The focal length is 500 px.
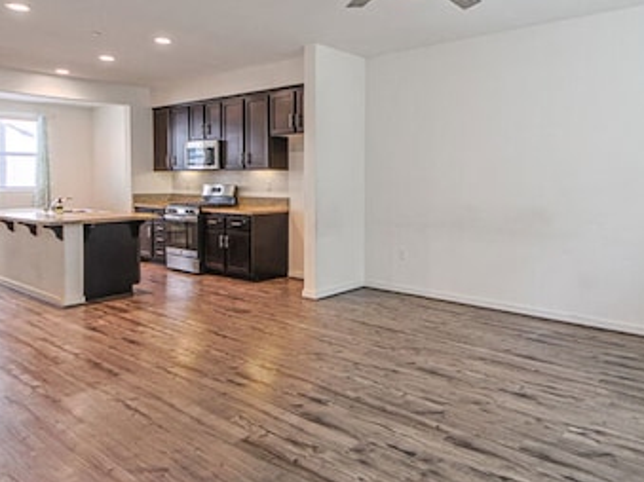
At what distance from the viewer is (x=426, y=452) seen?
2.51 m

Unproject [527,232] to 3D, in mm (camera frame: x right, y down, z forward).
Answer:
(1930, -100, 4581)

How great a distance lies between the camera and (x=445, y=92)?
16.3ft

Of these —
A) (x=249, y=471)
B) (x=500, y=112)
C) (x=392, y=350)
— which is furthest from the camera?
(x=500, y=112)

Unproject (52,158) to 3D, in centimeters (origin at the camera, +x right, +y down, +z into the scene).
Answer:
(-471, -153, 924)

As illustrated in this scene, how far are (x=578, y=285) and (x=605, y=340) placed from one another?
1.78 feet

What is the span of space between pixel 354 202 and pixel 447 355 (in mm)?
2423

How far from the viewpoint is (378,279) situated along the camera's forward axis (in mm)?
5832

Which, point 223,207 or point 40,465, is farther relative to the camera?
point 223,207

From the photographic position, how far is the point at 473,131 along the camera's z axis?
4811mm

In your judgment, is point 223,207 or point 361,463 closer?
point 361,463

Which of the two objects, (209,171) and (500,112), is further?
(209,171)

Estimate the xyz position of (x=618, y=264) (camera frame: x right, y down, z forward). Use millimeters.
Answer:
(2491, 183, 4073)

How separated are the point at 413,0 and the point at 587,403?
3.02m

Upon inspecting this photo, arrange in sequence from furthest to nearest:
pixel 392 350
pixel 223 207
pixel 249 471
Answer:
pixel 223 207
pixel 392 350
pixel 249 471

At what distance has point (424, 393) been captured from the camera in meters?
3.12

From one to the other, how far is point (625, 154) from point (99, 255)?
5.08 metres

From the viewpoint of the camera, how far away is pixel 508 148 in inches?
181

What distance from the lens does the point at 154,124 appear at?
26.6 ft

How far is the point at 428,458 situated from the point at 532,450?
1.69 feet

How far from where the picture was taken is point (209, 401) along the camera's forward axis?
10.2 feet

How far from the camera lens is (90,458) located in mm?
2579

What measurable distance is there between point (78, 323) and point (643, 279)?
478cm
